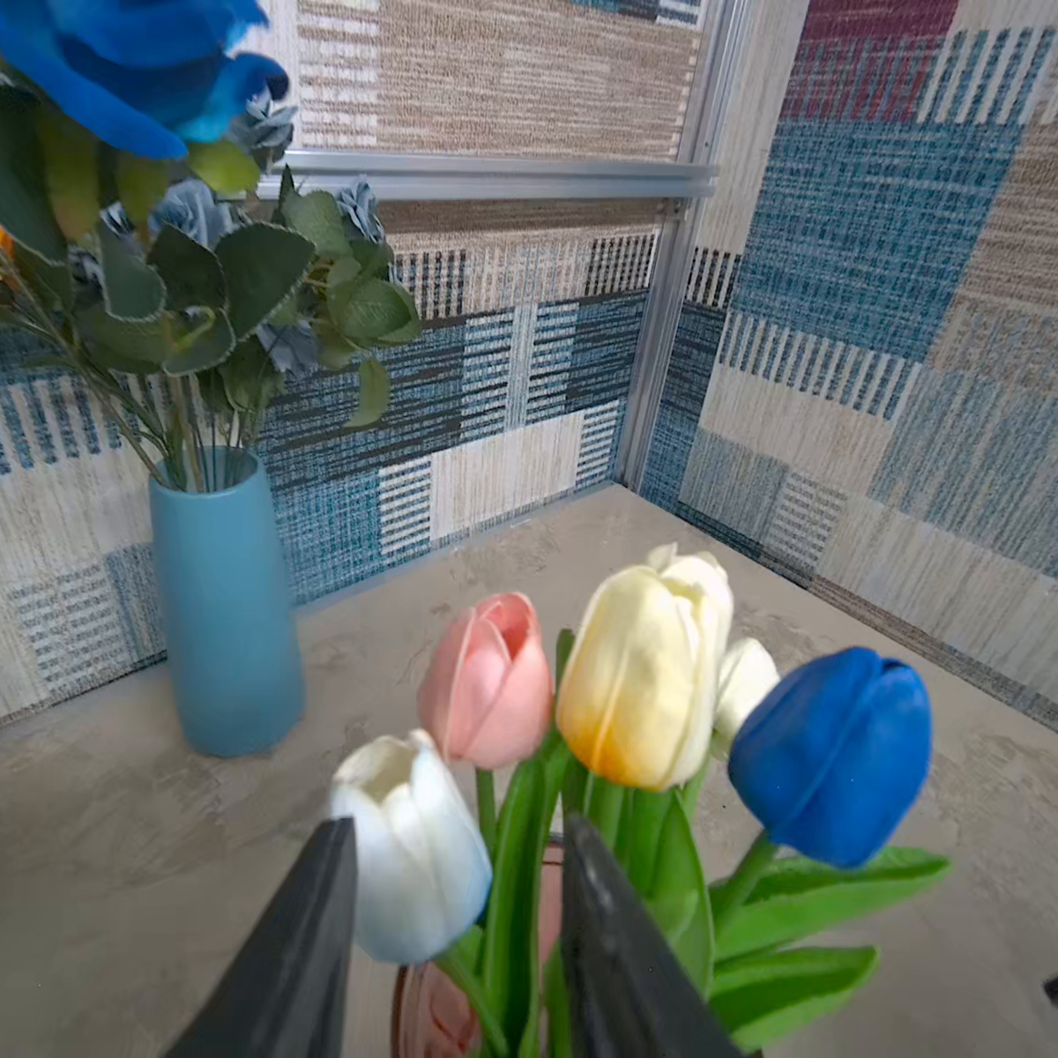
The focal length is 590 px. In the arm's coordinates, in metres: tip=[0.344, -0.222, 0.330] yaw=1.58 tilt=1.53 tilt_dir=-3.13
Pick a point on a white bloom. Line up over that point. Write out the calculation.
White bloom: at (413, 853)
Spot straight below the gripper: below the image
Gap right in the image: about -0.006 m
Gap up in the image: about 0.015 m
Image right, in the arm's axes = (cos(yaw), sin(yaw)) = (cos(1.58), sin(1.58)) = (-0.009, 1.000)
Image up, in the arm's axes = (-sin(yaw), cos(yaw)) = (-1.000, -0.009)
Move = gap right * image right + gap up * image up = -0.006 * (-0.009, 1.000) + 0.015 * (-1.000, -0.009) = (-0.015, -0.006) m
New position = tip + move = (0.344, -0.222) + (-0.015, -0.006) = (0.329, -0.228) m
Distance to move = sqrt((-0.015)^2 + (-0.006)^2) = 0.016 m
Lined up to begin with (within 0.02 m)? 0.016 < 0.02, so yes
